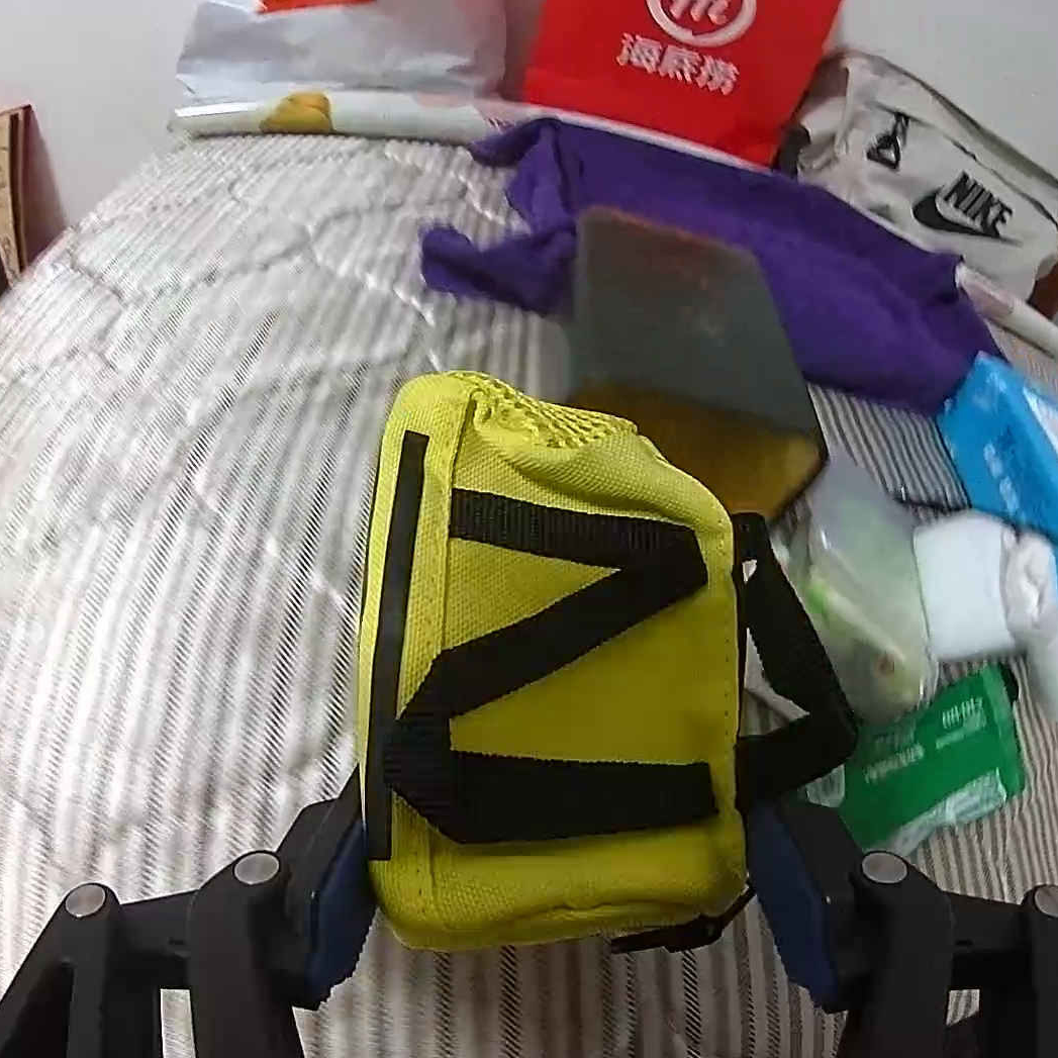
(1) How wide must the gripper open to fit around the yellow pouch? Give it in cm. Leave out the unit.
Solution: 7
(2) Which of the blue packet seen at (1035, 483) and the yellow pouch is the camera farther from?
Solution: blue packet
(3) If I drew a straight line from the striped bed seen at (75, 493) to the green packet seen at (934, 766), how long would it be? Give it in cm. Leave out the unit.
Solution: 31
(4) Please give distance of the yellow pouch seen at (555, 685) from the blue packet seen at (1035, 483). Give it in cm. Leave out the unit.
Solution: 27
